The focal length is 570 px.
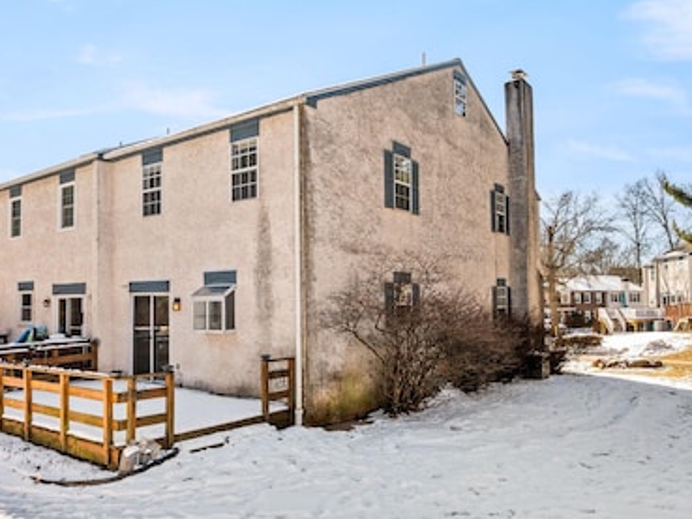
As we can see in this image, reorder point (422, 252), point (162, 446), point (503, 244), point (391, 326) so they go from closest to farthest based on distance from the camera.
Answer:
point (162, 446), point (391, 326), point (422, 252), point (503, 244)

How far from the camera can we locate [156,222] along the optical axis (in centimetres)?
1349

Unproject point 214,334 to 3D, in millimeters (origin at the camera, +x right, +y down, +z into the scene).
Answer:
(-2899, 1636, 12120)

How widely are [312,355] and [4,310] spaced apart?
12.2 metres

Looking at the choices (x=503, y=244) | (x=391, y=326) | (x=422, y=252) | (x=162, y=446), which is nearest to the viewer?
(x=162, y=446)

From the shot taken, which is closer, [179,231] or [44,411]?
[44,411]

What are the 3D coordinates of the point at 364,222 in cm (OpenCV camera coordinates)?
(35, -83, 1263)

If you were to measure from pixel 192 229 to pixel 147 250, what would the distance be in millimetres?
1647

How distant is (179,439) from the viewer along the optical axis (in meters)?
8.74

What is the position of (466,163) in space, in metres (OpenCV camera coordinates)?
(3.42, -2.81, 17.28)

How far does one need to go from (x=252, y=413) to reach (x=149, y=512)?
3938 mm

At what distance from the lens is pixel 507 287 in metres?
19.6

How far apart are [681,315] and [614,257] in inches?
1056

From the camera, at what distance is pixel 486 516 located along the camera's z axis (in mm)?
6745

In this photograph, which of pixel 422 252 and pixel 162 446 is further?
pixel 422 252

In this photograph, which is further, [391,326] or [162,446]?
[391,326]

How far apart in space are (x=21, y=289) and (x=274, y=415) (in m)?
11.1

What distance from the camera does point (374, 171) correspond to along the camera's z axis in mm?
13111

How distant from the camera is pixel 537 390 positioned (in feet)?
52.7

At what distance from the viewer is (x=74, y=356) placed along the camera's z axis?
13.3 m

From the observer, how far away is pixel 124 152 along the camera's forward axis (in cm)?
1403

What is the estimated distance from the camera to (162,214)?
13.4 m

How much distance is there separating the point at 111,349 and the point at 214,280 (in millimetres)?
3952
